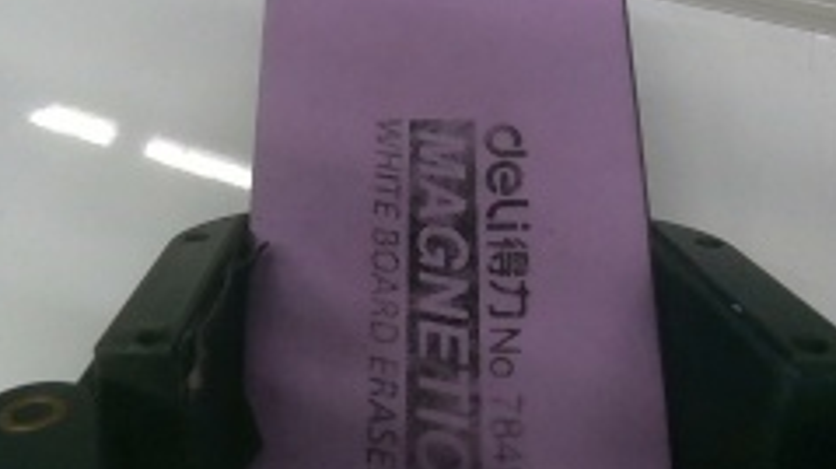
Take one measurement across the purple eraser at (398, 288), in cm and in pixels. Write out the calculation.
Actual size ≈ 4.3 cm
Edges: (253, 288), (648, 288)
Apparent size = 648 - 253 = 395 px
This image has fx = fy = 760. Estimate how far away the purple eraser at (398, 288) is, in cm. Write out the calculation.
Distance from the camera = focal length * actual size / apparent size = 760 * 4.3 / 395 = 8.3 cm
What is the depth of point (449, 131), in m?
0.088
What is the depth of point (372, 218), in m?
0.086
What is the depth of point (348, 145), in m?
0.089
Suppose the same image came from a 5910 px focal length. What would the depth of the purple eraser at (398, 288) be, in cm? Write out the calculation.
Distance from the camera = focal length * actual size / apparent size = 5910 * 4.3 / 395 = 64.3 cm
